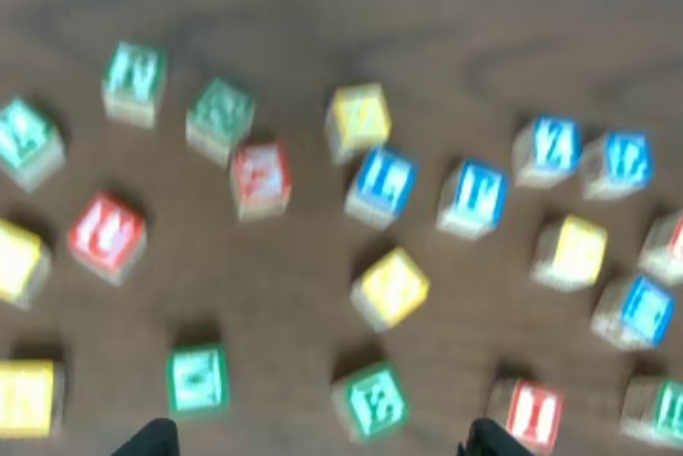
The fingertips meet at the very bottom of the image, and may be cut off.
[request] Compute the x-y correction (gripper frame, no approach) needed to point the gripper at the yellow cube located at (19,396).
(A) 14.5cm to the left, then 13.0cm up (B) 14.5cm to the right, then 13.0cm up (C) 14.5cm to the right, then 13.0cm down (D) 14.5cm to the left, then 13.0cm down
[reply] D
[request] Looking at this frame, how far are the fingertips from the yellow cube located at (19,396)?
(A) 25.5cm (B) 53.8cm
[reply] A
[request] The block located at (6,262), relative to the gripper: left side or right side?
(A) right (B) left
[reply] B
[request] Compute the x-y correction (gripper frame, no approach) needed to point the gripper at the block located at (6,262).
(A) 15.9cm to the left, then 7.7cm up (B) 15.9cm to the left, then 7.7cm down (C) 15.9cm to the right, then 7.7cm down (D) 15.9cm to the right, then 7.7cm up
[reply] B
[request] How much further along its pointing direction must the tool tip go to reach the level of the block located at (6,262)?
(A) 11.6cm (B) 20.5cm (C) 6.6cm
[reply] B
